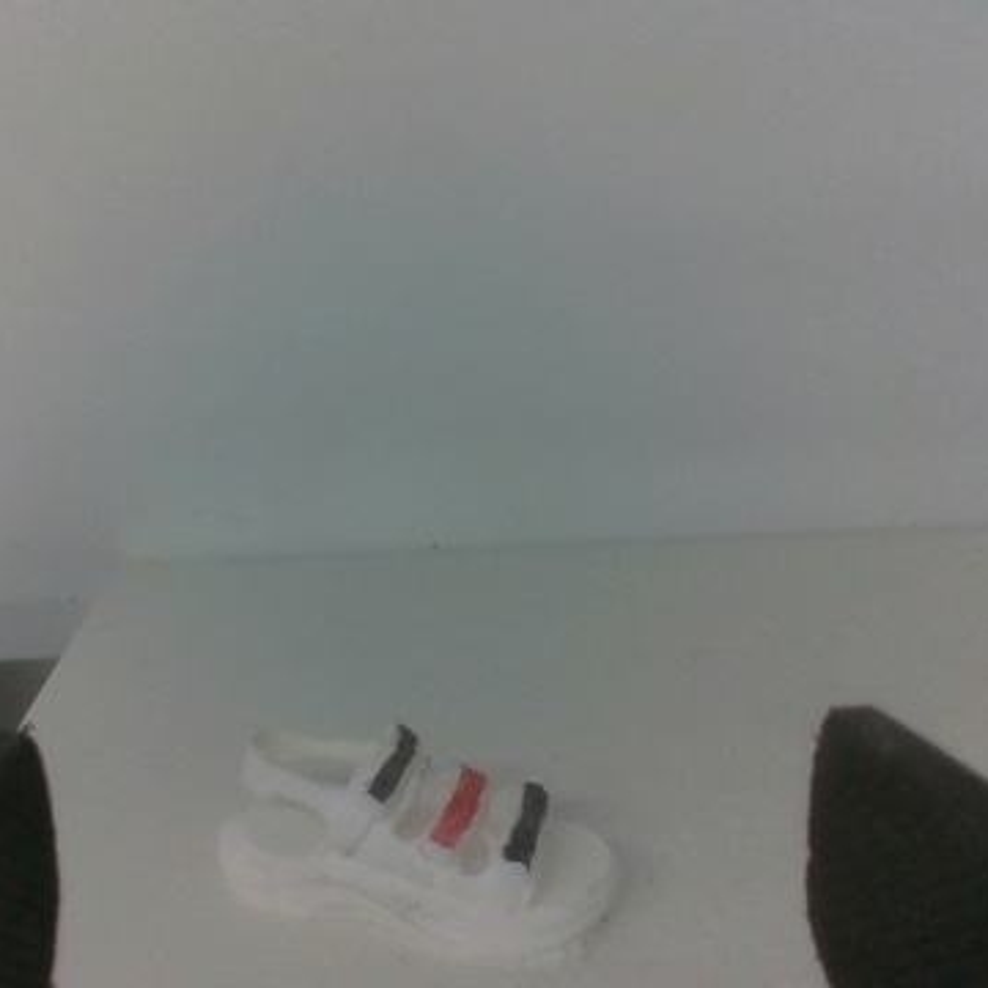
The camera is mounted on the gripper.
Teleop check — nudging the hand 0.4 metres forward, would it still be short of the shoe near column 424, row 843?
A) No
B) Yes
A
